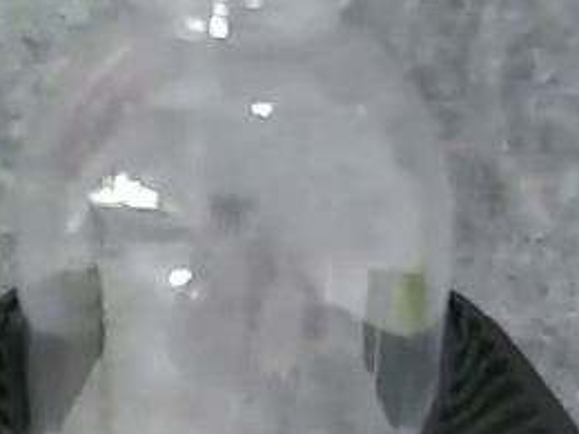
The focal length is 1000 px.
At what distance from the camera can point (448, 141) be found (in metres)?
0.14

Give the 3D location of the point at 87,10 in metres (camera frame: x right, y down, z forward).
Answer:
(-0.026, -0.027, 0.129)

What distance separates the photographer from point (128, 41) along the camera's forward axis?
0.12 metres

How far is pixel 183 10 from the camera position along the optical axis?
121 mm

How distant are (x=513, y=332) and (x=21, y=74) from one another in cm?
8.0

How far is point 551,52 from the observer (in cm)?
14.0

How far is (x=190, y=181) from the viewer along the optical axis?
12.0 centimetres

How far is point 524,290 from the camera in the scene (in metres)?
0.15

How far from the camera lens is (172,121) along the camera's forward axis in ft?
0.39

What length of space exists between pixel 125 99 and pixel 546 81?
0.06 meters

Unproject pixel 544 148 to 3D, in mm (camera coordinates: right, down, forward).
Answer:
(37, -10, 144)

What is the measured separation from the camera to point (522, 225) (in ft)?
0.48

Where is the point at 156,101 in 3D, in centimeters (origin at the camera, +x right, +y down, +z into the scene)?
(-1.6, -1.4, 12.0)

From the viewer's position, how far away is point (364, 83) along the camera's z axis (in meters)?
0.12
